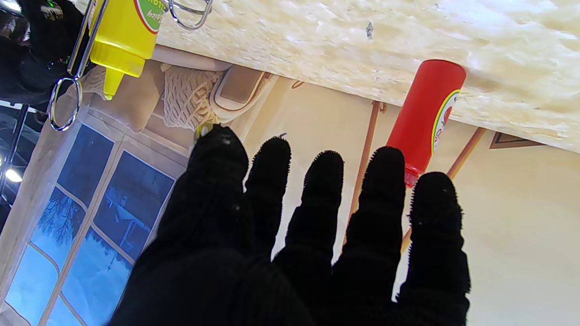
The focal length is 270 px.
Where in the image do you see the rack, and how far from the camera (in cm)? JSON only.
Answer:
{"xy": [70, 84], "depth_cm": 19.7}

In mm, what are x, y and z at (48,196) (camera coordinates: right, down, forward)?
(-692, 97, 741)

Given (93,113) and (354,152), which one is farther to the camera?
(93,113)

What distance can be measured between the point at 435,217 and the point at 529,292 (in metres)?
0.413

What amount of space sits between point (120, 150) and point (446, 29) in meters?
0.733

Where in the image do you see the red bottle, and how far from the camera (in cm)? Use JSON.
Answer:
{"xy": [425, 112], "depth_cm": 28.3}

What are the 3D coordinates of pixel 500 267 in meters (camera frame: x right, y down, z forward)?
(0.306, 0.152, 0.405)

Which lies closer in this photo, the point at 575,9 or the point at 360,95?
the point at 575,9

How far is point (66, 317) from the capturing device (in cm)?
62.8

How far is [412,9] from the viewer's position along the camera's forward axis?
8.61 inches

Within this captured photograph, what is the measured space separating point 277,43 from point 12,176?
2697mm

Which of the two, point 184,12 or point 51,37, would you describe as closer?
point 51,37

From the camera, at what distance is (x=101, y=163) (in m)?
0.695

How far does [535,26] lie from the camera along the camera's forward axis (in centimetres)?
18.7

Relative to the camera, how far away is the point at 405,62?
0.308m

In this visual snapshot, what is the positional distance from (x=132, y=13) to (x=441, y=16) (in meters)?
0.239

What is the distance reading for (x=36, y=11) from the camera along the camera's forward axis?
0.164 meters

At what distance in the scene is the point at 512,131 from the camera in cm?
38.1

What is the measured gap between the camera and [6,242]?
0.772 metres
